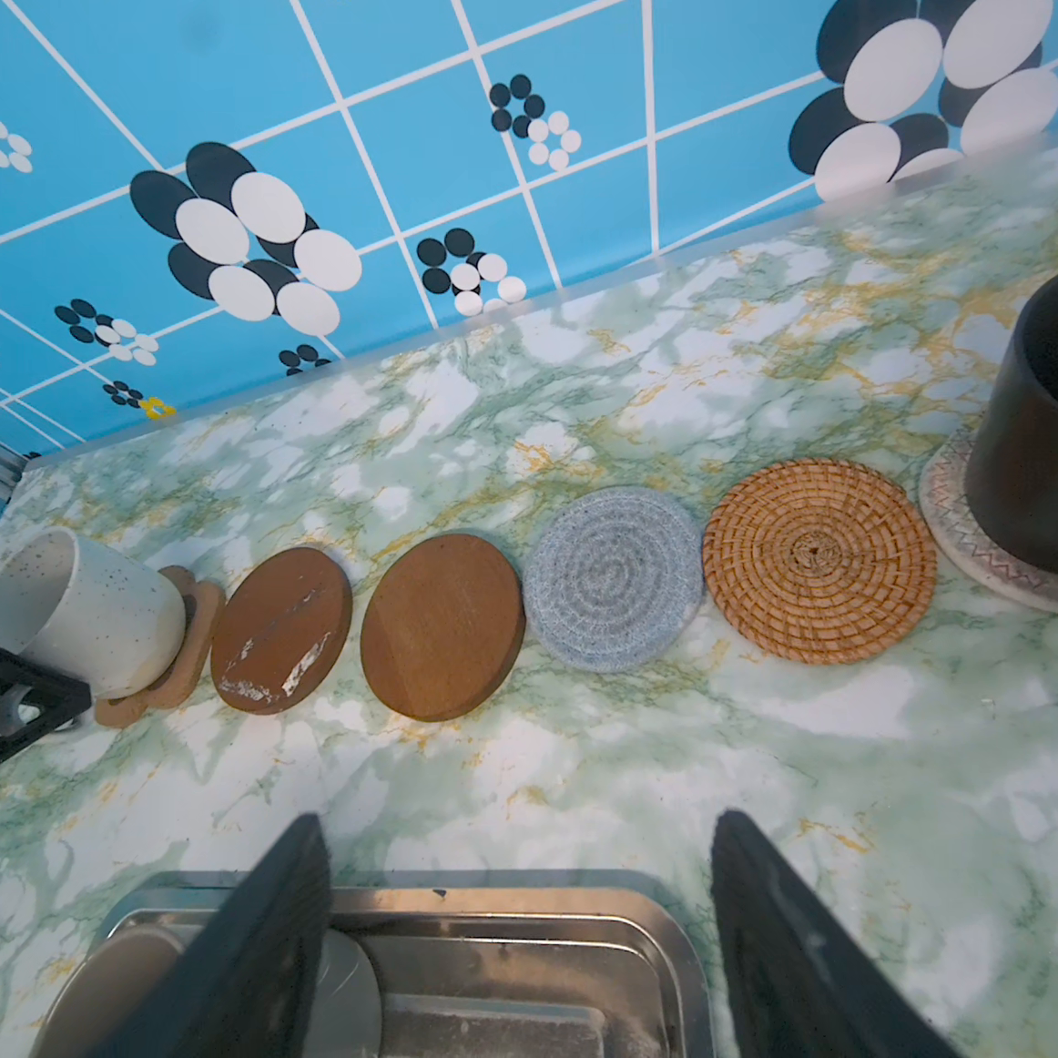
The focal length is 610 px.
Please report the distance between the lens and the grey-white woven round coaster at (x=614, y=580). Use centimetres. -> 34.4 cm
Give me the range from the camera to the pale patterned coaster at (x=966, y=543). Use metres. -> 0.286 m
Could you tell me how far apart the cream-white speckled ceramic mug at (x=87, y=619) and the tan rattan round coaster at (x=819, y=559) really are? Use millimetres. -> 432 mm
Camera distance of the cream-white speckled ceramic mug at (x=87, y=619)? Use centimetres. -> 38.4 cm
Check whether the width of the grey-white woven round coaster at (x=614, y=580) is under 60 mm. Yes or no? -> No
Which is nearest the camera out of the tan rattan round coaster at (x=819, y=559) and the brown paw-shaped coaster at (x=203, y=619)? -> The tan rattan round coaster
